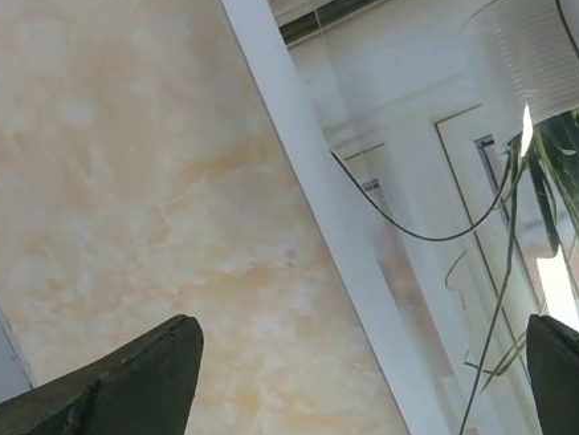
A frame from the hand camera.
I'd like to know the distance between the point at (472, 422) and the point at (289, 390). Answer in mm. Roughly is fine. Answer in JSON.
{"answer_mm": 84}
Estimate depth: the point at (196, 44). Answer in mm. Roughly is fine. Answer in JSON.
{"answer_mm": 235}
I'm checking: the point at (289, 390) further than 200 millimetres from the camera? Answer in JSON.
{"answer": true}
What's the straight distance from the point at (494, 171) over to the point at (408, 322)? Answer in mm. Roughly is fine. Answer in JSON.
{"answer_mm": 72}
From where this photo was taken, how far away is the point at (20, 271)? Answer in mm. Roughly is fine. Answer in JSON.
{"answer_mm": 294}
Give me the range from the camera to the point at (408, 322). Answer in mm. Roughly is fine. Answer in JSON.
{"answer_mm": 234}
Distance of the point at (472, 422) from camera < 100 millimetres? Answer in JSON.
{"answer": false}
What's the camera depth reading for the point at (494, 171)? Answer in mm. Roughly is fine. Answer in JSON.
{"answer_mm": 207}
